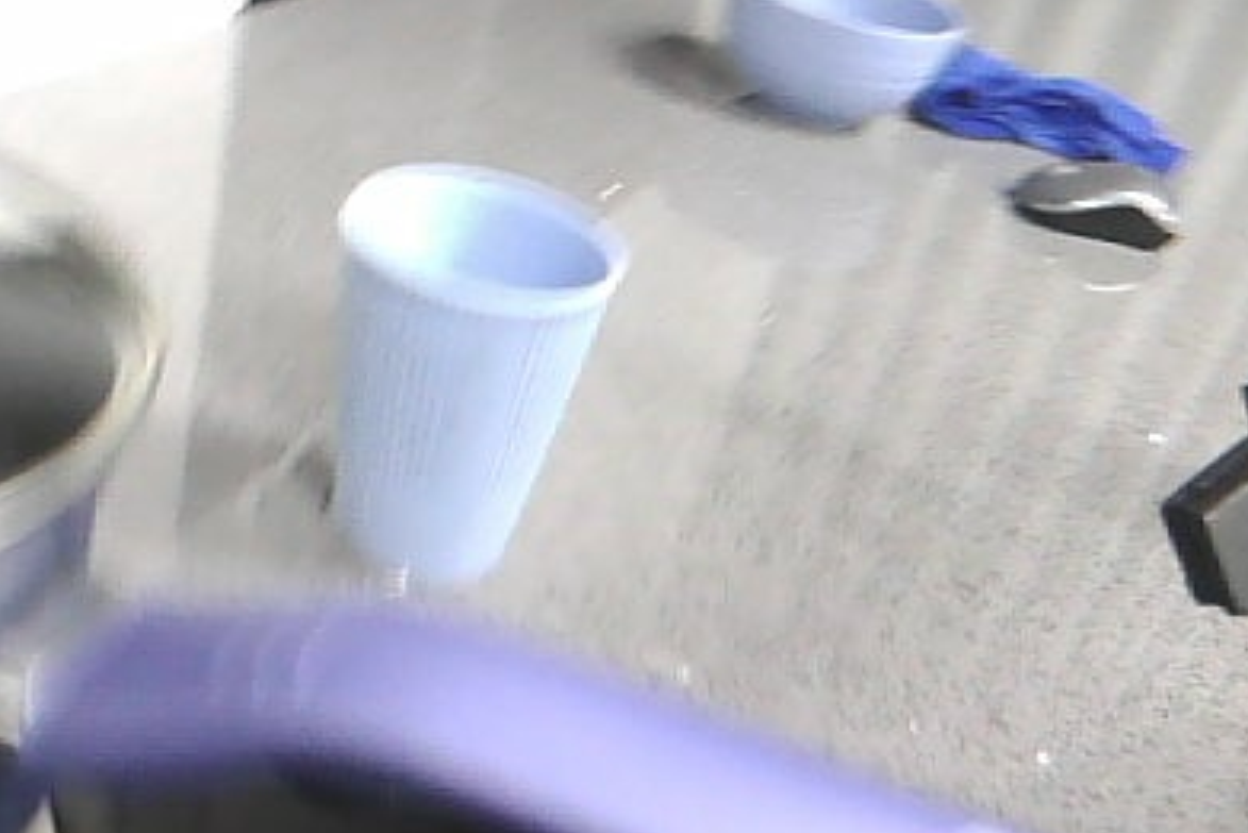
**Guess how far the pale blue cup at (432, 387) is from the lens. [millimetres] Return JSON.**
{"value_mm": 446}

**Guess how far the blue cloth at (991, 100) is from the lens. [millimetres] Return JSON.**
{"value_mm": 1027}

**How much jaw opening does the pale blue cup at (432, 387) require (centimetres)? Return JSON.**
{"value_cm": 6.8}

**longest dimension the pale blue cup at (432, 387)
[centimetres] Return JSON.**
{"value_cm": 12.5}

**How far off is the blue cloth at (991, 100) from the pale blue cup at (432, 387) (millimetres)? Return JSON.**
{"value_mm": 705}

